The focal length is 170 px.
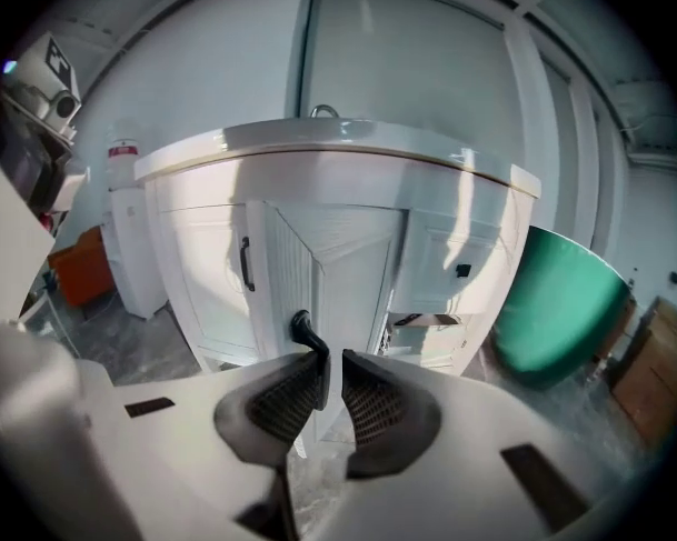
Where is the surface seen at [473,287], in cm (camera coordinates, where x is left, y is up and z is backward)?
(-30.5, -4.0, -32.4)

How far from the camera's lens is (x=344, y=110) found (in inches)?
24.64

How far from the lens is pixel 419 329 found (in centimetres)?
43.9

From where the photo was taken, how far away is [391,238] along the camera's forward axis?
297 mm

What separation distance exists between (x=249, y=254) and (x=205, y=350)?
474mm

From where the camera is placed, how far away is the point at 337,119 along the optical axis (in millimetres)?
206

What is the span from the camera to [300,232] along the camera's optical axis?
11.68 inches

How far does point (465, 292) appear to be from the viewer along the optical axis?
0.330m

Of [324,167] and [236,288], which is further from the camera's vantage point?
[236,288]

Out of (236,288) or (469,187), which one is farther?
(236,288)

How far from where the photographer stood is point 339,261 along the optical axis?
303mm

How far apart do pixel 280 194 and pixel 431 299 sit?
369mm

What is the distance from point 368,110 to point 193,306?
1.080 metres

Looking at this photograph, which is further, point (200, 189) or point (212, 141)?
point (200, 189)

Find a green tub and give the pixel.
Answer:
(556, 316)

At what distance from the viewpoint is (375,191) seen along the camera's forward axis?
266 millimetres

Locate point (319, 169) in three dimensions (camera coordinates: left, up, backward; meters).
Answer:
(0.031, 0.168, -0.252)

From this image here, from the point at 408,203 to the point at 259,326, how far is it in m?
0.439
